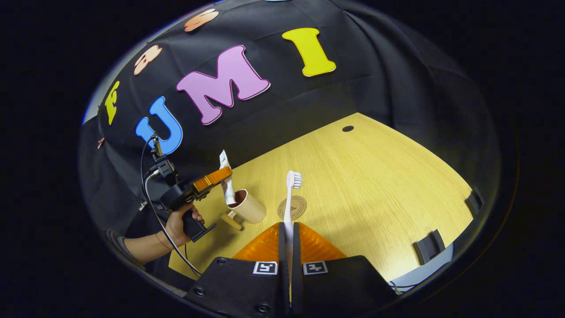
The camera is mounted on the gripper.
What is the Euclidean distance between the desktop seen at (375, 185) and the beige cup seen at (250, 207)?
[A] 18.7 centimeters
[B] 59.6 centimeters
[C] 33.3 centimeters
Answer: [C] 33.3 centimeters
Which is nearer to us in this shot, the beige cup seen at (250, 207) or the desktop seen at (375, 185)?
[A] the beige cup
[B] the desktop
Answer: [B] the desktop
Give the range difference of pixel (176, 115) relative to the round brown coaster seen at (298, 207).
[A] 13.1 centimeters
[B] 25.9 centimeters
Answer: [A] 13.1 centimeters
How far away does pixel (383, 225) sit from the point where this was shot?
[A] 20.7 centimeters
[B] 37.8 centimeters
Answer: [A] 20.7 centimeters
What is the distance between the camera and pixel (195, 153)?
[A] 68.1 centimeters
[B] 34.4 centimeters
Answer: [A] 68.1 centimeters
